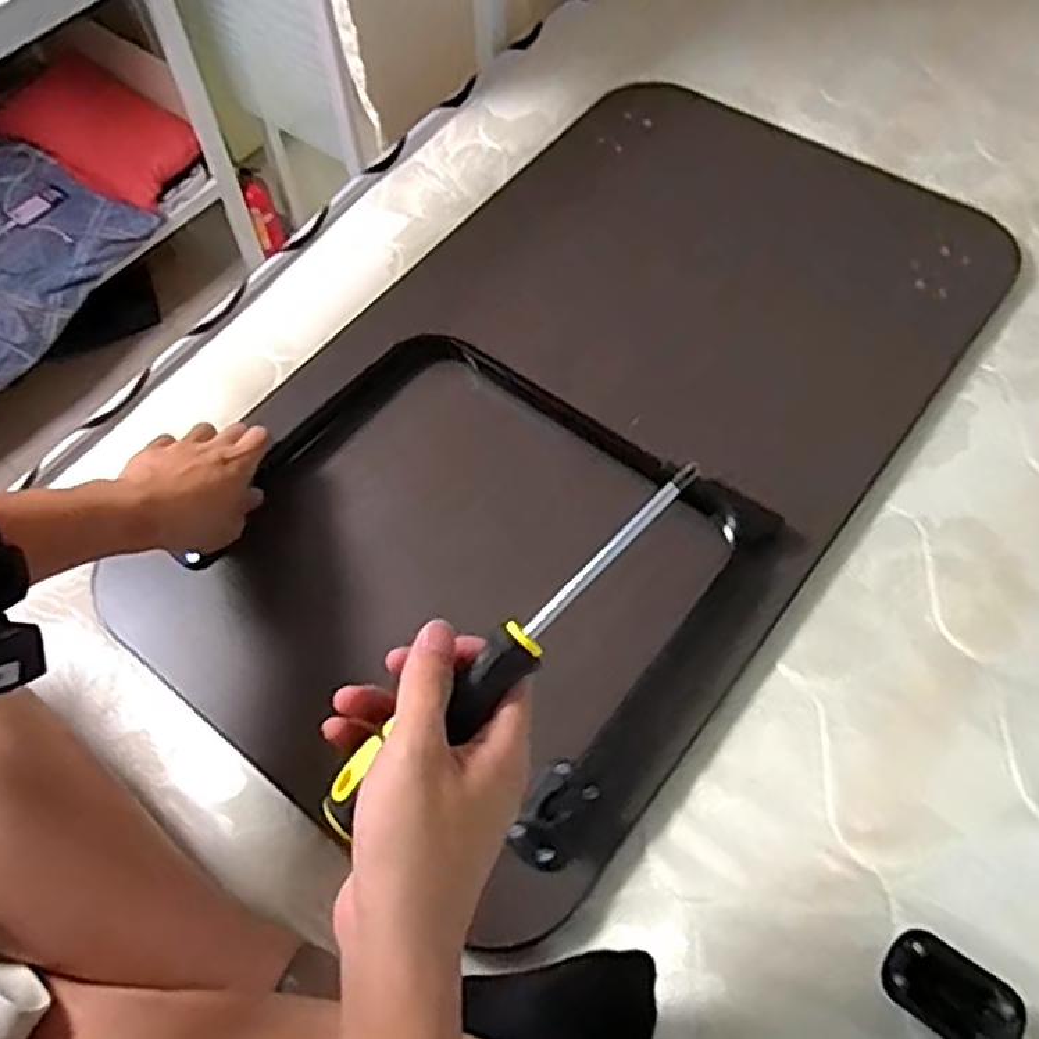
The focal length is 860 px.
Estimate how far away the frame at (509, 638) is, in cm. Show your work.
Edges: (695, 465), (343, 842)
Physical size ≈ 34.1 cm
Size in pixels = √((695 − 343)² + (842 − 465)²) = 516 px
Depth = focal length × physical size ÷ size in pixels = 860 × 34.1 ÷ 516 = 56.8 cm
